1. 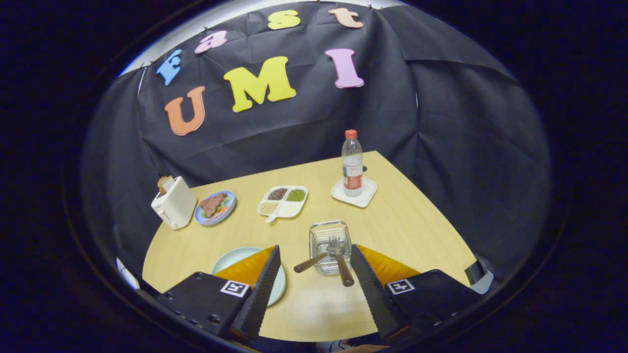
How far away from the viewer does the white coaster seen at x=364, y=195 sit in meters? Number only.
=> 0.482
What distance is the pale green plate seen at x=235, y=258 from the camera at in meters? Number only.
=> 0.313
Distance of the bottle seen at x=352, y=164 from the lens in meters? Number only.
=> 0.428
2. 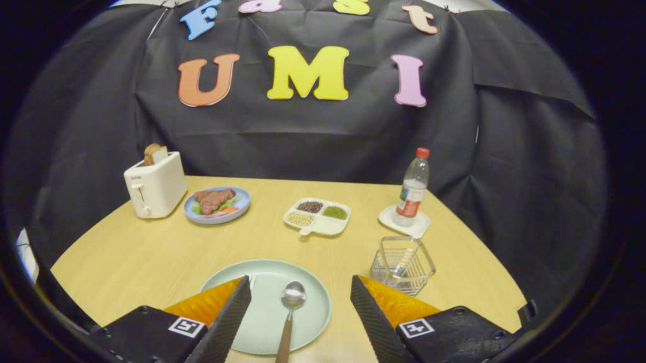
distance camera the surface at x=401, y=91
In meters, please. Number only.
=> 0.804
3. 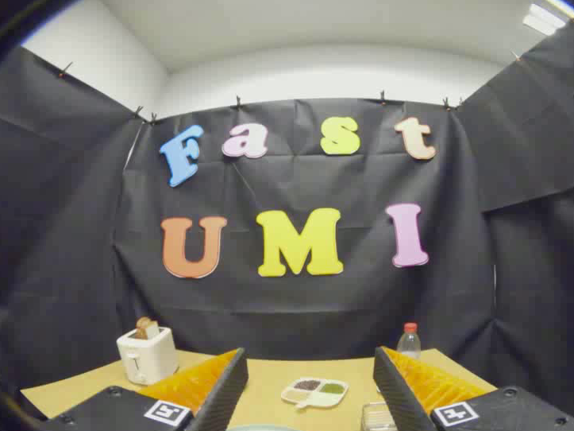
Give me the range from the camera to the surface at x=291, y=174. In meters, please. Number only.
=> 1.108
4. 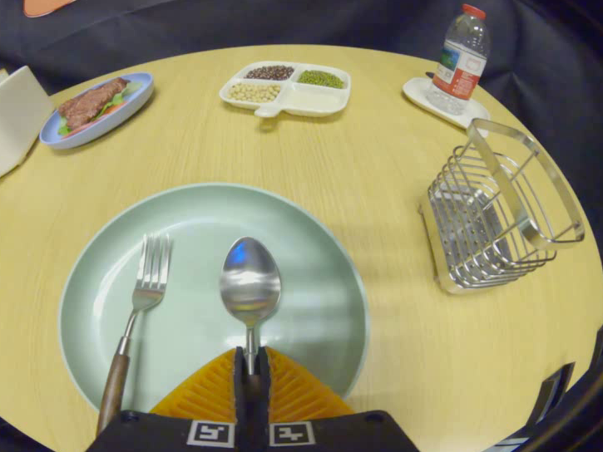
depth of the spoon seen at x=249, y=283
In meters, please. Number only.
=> 0.152
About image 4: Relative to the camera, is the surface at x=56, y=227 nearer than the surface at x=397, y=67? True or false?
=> true
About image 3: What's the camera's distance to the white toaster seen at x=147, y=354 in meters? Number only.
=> 0.480
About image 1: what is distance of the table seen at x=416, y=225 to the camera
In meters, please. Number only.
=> 0.339
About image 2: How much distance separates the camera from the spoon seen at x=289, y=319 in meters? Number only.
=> 0.217
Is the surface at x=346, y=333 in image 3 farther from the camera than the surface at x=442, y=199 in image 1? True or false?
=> true
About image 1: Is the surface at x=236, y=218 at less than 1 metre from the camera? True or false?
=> true
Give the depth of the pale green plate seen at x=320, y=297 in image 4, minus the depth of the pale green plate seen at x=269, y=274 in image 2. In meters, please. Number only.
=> -0.140
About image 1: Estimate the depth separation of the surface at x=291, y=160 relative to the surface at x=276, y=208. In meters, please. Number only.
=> 0.411
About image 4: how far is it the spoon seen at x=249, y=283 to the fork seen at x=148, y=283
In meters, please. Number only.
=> 0.073
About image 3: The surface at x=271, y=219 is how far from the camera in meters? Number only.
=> 1.068
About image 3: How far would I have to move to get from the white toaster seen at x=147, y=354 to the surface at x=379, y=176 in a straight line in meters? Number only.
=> 1.138
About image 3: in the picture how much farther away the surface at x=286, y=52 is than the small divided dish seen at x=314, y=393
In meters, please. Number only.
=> 1.070
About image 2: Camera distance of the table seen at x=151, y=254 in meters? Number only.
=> 0.282
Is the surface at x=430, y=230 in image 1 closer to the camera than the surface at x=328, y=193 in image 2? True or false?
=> true
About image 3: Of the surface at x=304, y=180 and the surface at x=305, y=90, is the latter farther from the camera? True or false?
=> true
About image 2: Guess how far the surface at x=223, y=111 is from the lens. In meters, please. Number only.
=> 0.767
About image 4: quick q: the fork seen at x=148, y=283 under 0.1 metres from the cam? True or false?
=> false
